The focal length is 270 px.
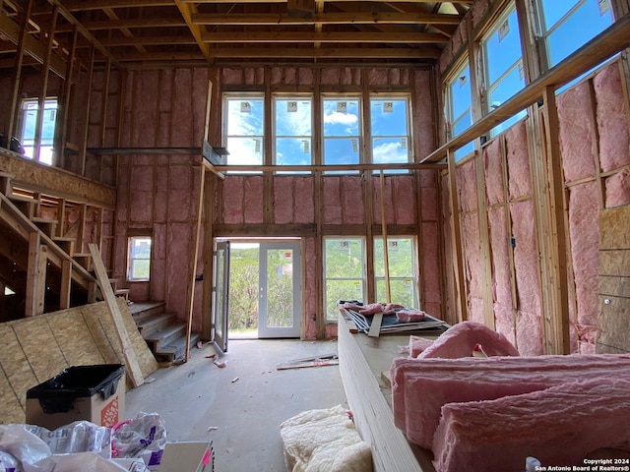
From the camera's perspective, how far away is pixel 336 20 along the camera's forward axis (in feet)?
16.3

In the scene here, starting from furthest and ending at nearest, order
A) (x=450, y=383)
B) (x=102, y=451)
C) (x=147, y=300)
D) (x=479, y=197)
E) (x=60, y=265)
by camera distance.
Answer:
(x=147, y=300) > (x=479, y=197) > (x=60, y=265) > (x=102, y=451) > (x=450, y=383)

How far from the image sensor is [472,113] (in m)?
4.81

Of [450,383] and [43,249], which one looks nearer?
[450,383]

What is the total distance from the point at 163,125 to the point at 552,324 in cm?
777

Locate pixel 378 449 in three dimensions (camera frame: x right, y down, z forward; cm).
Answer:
(36, 120, 150)

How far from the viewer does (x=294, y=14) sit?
424 cm

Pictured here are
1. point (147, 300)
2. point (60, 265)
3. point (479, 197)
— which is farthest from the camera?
point (147, 300)

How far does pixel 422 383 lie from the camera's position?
87cm

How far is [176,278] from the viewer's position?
5.79 metres

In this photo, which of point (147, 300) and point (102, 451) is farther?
point (147, 300)

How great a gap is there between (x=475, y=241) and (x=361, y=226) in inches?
86.2

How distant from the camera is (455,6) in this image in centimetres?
495

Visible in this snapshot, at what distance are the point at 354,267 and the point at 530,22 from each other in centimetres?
472

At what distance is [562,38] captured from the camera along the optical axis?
124 inches

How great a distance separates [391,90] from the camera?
20.3 ft

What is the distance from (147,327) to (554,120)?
5.88 meters

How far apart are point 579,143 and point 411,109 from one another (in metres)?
3.88

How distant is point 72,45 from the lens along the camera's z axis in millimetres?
5082

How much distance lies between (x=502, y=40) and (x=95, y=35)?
802 cm

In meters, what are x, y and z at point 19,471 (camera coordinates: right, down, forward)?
(-1.37, 1.09, 1.25)

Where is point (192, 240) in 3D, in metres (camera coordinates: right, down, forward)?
(-2.66, 0.10, 5.84)

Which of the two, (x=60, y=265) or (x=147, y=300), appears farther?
(x=147, y=300)
